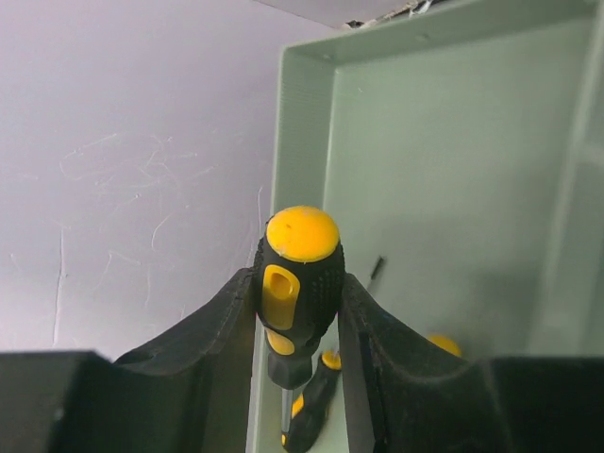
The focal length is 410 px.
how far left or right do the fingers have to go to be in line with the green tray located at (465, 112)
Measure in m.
0.080 m right
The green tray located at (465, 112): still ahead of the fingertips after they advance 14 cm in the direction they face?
No
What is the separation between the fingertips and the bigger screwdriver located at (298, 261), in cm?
3.7 cm
